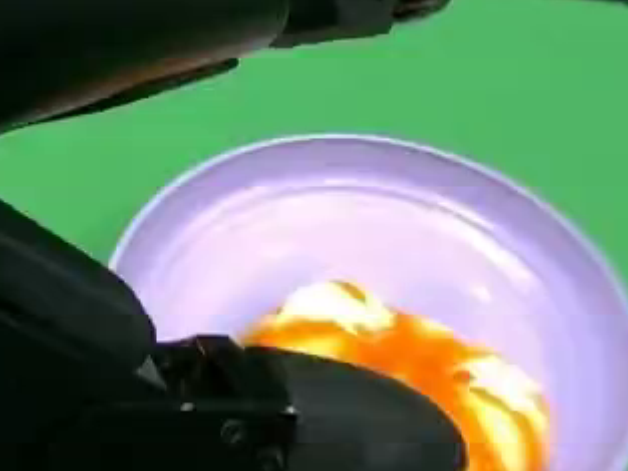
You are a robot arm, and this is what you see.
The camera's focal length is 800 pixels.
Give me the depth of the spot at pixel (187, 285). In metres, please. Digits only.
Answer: 0.307
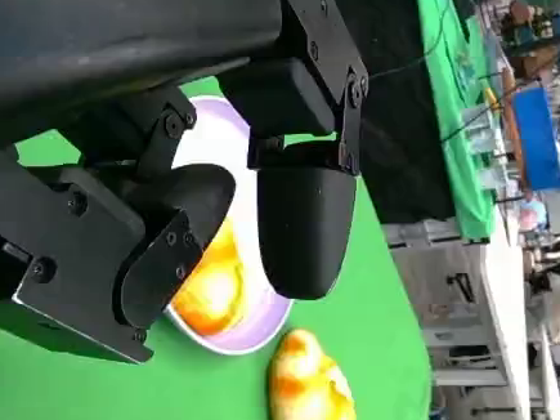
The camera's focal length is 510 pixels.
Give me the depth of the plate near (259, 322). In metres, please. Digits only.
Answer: 0.412
